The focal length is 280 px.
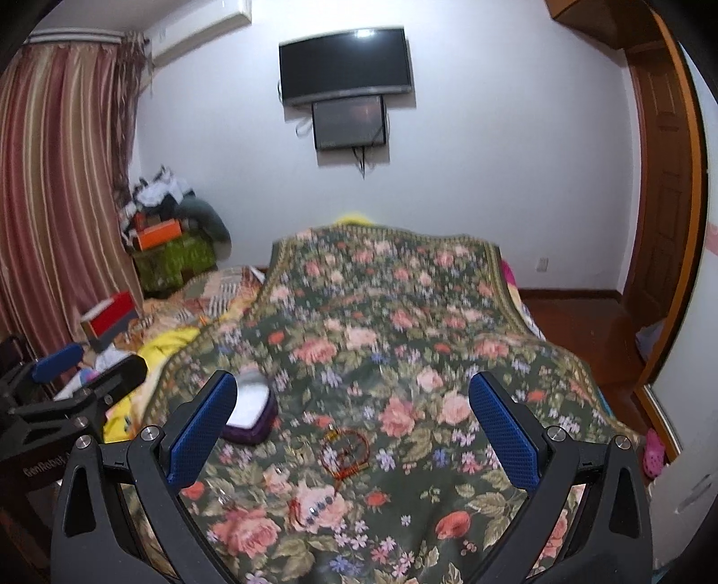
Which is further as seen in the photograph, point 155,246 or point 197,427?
point 155,246

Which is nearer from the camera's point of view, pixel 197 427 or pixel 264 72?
pixel 197 427

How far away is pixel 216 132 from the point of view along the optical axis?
1449 millimetres

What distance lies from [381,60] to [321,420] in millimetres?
1640

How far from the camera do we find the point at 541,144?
118.5 cm

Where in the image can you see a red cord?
[314, 506]

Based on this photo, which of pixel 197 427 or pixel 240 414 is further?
pixel 240 414

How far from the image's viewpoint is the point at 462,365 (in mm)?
351

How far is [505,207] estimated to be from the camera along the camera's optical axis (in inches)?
55.86

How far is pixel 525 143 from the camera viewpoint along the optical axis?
1208mm

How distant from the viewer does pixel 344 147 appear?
136.6 cm

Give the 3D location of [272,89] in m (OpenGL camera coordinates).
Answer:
(-0.468, 1.260, -1.294)

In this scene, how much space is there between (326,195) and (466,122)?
946 mm

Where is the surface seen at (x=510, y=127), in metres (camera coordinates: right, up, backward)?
(0.933, 0.982, -1.189)

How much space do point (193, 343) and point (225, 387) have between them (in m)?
0.461

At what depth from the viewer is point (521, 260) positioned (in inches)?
60.89

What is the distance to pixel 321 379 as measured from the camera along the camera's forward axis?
0.358 meters

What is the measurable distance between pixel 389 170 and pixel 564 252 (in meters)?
1.304
